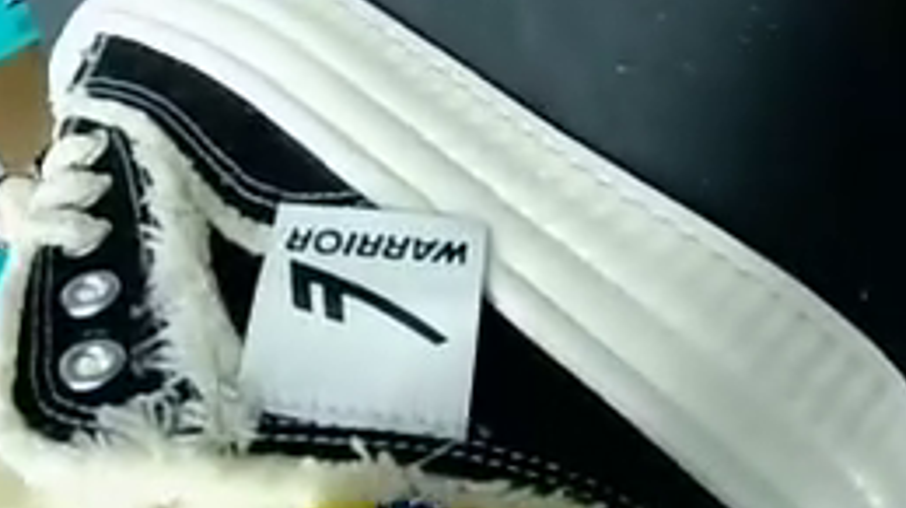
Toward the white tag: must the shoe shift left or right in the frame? Right
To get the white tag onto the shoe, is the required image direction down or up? Up
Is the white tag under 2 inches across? Yep
